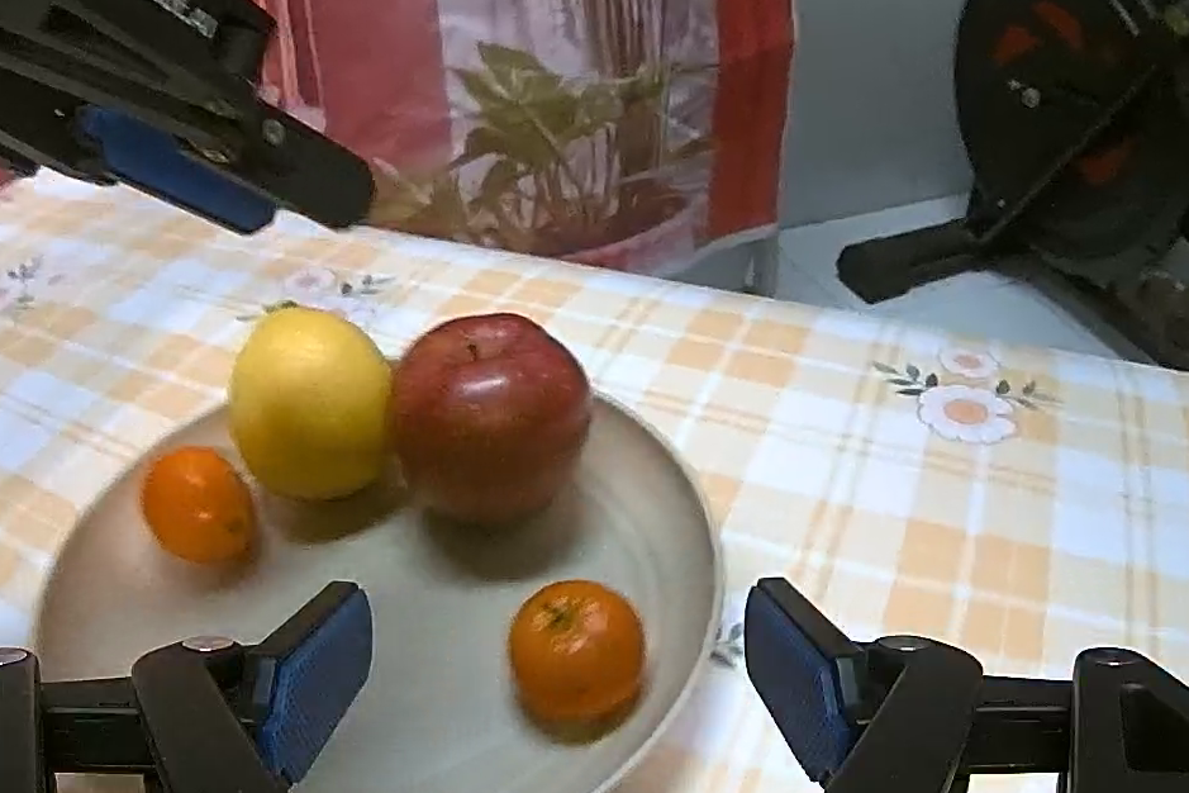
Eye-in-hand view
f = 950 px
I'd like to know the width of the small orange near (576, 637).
3.3 centimetres
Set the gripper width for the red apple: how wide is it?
5.7 centimetres
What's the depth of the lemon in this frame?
27.7 centimetres
